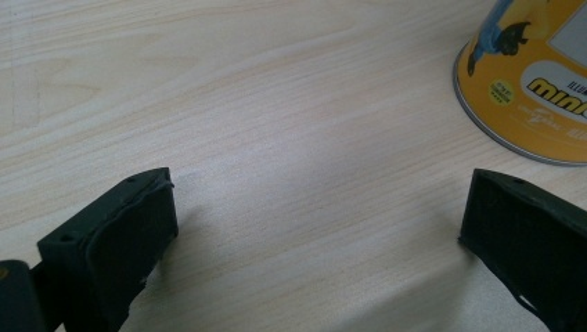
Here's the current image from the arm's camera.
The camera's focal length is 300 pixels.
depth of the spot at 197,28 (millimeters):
148
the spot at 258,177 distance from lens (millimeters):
116
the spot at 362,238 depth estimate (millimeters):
106
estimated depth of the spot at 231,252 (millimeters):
104
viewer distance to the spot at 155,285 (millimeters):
96
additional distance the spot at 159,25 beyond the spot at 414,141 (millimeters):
28
